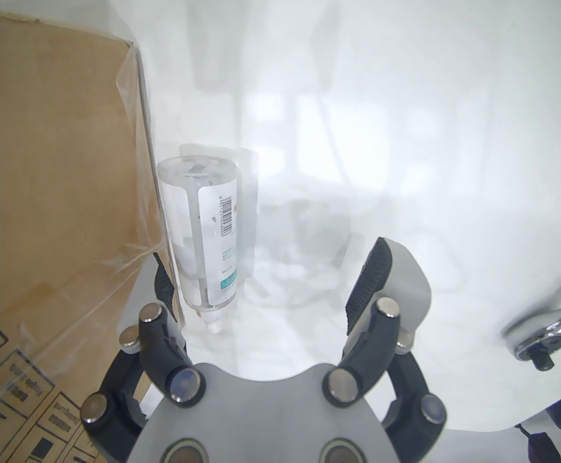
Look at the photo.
Which of the two, point (111,50) or point (231,320), is further from the camera?
=> point (231,320)
I need to know: is point (256,294) over 10 centimetres from the camera? (yes/no)
=> yes
What's the depth to point (497,304)?
=> 14.4 centimetres
What is the depth value of point (305,268)?
=> 16.0 centimetres
depth from camera for point (173,80)
=> 11.0 centimetres
Find the distance between point (265,47) and the camera.
=> 9.5 centimetres
dist point (265,47) to point (111,50)?
=> 7.5 centimetres
